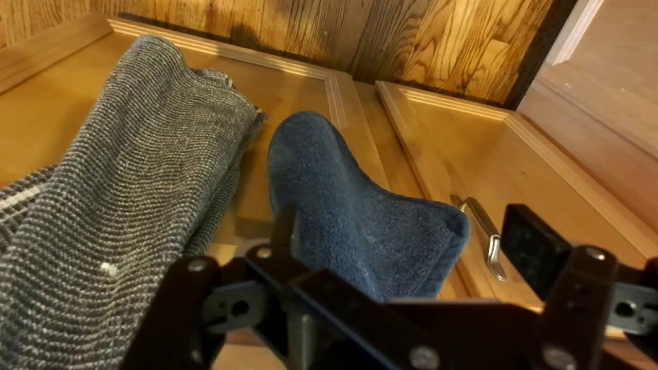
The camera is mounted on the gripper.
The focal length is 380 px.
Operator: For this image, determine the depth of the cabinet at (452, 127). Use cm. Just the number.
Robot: 68.6
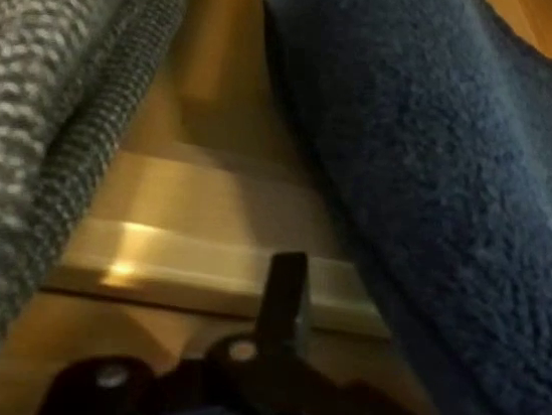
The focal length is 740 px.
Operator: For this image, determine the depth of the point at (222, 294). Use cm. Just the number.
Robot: 18.5
